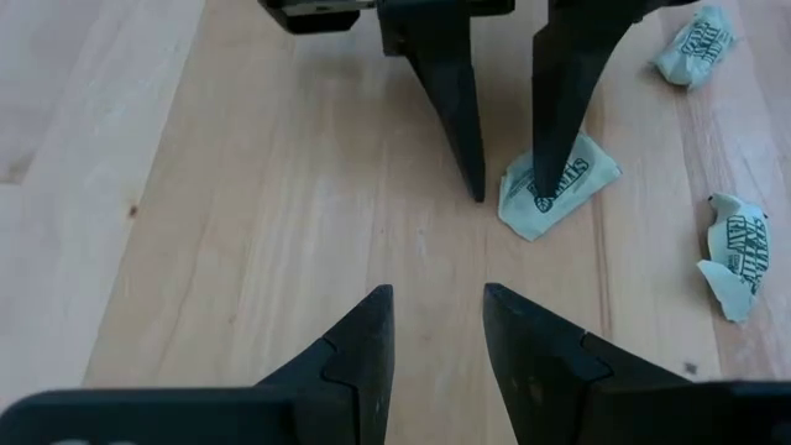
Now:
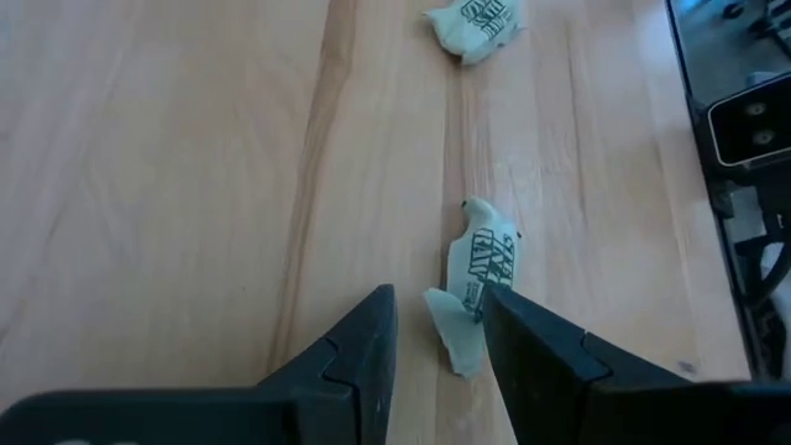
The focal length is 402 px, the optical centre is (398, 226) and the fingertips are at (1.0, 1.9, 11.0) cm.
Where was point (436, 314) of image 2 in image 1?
[710, 278]
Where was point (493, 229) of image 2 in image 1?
[743, 214]
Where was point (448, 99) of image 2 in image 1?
[680, 121]
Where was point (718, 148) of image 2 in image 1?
out of view
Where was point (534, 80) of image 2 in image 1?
[758, 81]
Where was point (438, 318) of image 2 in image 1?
[710, 280]
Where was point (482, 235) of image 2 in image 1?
[735, 220]
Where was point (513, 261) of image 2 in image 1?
[765, 236]
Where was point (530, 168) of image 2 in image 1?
[767, 158]
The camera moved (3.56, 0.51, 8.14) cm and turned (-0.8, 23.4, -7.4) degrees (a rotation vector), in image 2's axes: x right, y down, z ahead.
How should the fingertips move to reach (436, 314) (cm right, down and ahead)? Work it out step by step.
Same point in image 1: (710, 278)
Lens distortion: too large to triangulate
Estimated depth ≈ 10.6 cm
Right of the camera = (x - centre x) · depth / focal length = (436 - 398) · 10.6 / 402 = 1.0 cm
Down from the camera = (y - centre y) · depth / focal length = (314 - 226) · 10.6 / 402 = 2.3 cm
Offset = (right, down, depth) - fingertips = (1.0, 2.3, 10.6) - (1.0, 1.9, 11.0) = (0.0, 0.4, -0.4) cm
Between the fingers? yes
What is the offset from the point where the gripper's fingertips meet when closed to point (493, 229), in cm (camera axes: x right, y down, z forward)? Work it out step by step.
Same point in image 1: (743, 214)
Lens distortion: small, but the shift is too small to rely on once the turn is undone
Estimated depth ≈ 12.5 cm
Right of the camera = (x - centre x) · depth / focal length = (493 - 398) · 12.5 / 402 = 3.0 cm
Down from the camera = (y - centre y) · depth / focal length = (229 - 226) · 12.5 / 402 = 0.1 cm
Offset = (right, down, depth) - fingertips = (3.0, 0.1, 12.5) - (1.0, 1.9, 11.0) = (2.0, -1.8, 1.5) cm
Between the fingers? no
